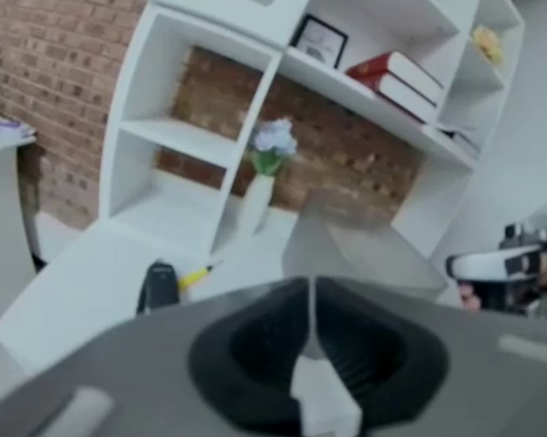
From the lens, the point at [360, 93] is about 14.6 in away.
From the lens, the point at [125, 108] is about 14.5 in away.
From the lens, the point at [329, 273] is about 12.9 in away.
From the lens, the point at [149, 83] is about 15.8 in away.
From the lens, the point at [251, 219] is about 25.0 in away.
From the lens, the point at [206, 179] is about 29.6 in away.
